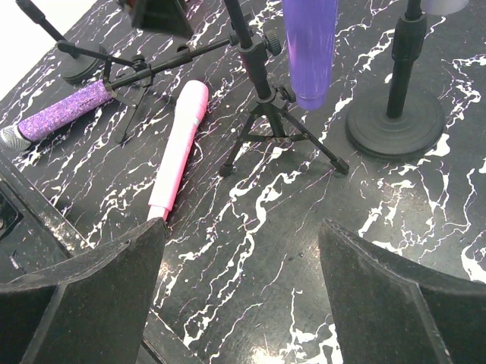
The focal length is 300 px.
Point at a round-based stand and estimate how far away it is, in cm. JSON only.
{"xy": [400, 139], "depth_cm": 33.8}
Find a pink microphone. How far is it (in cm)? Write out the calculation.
Position in the image: (191, 106)
Edges: (165, 148), (188, 155)
Span in pixels = √((188 - 165)² + (155 - 148)²) = 24 px
True span ≈ 3.3 cm
Depth = focal length · true span / span in pixels = 300 · 3.3 / 24 = 41.2 cm
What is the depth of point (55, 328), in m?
0.06
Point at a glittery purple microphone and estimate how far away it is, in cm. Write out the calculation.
Position in the image: (17, 136)
Edges: (49, 107), (59, 128)
Span in pixels = √((59 - 49)² + (128 - 107)²) = 23 px
True span ≈ 4.1 cm
Depth = focal length · true span / span in pixels = 300 · 4.1 / 23 = 53.5 cm
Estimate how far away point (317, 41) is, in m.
0.19
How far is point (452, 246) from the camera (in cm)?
29.2
